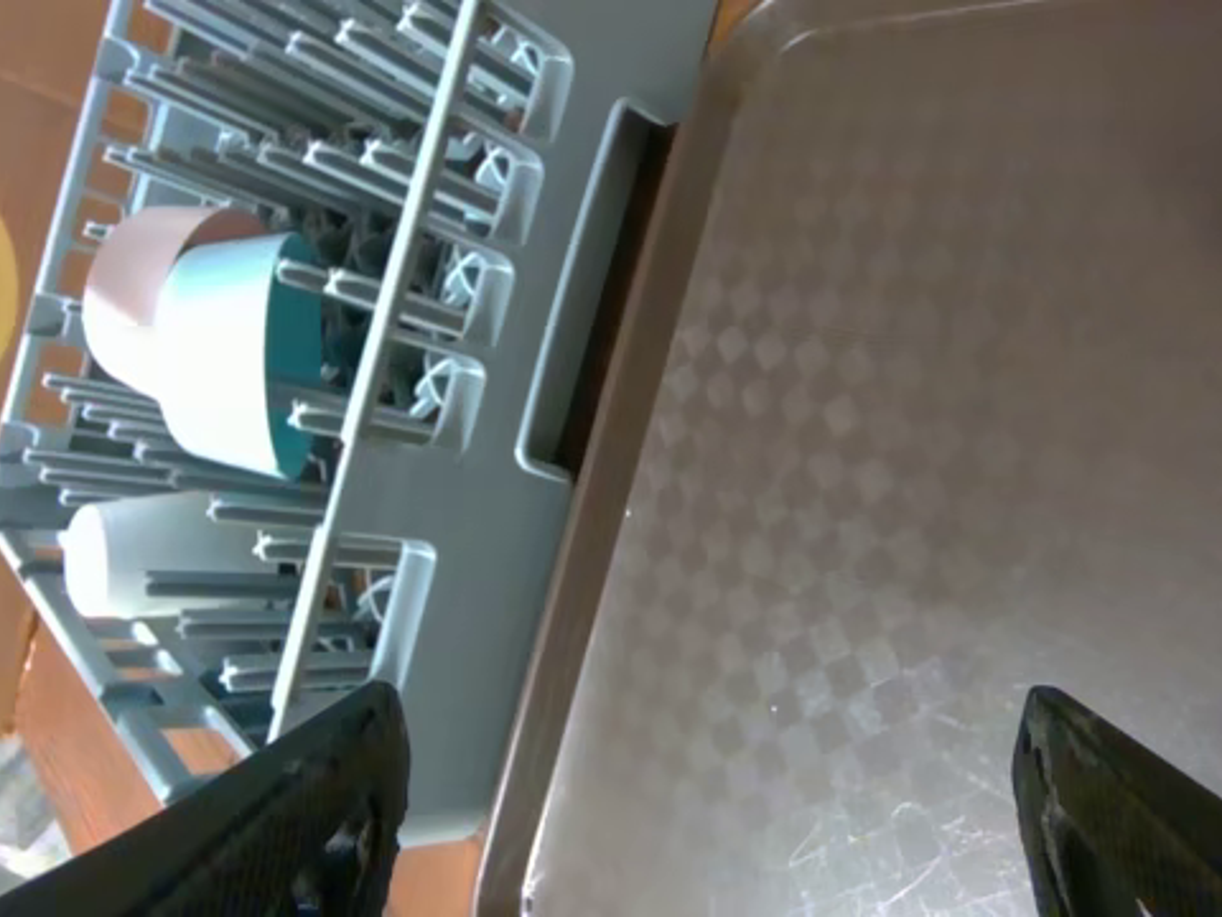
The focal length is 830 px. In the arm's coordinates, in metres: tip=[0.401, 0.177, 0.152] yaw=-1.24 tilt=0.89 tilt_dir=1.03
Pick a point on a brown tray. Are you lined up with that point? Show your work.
Brown tray: at (1067, 424)
Going straight down, the gripper lands at: (1076, 688)
Offset right in the picture: about 0.004 m
Offset up in the picture: about 0.070 m
Picture right, in the arm's axes = (cos(yaw), sin(yaw)) = (cos(-1.24), sin(-1.24)) = (0.325, -0.946)
Picture up, in the arm's axes = (-sin(yaw), cos(yaw)) = (0.946, 0.325)
Move = offset right * picture right + offset up * picture up = 0.004 * (0.325, -0.946) + 0.070 * (0.946, 0.325) = (0.068, 0.019) m
New position = tip + move = (0.401, 0.177) + (0.068, 0.019) = (0.469, 0.196) m
Length of the move = sqrt(0.068^2 + 0.019^2) = 0.071 m
Lined up (within 0.02 m)? 0.071 >= 0.02, so no
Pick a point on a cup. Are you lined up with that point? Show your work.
Cup: at (235, 322)
Going straight down, the gripper lands at: (1076, 688)
Offset right in the picture: about -0.293 m
Offset up in the picture: about 0.139 m
Picture right, in the arm's axes = (cos(yaw), sin(yaw)) = (cos(-1.24), sin(-1.24)) = (0.325, -0.946)
Picture up, in the arm's axes = (-sin(yaw), cos(yaw)) = (0.946, 0.325)
Move = offset right * picture right + offset up * picture up = -0.293 * (0.325, -0.946) + 0.139 * (0.946, 0.325) = (0.036, 0.322) m
New position = tip + move = (0.401, 0.177) + (0.036, 0.322) = (0.437, 0.499) m
Length of the move = sqrt(0.036^2 + 0.322^2) = 0.324 m
Lined up (within 0.02 m)? 0.324 >= 0.02, so no
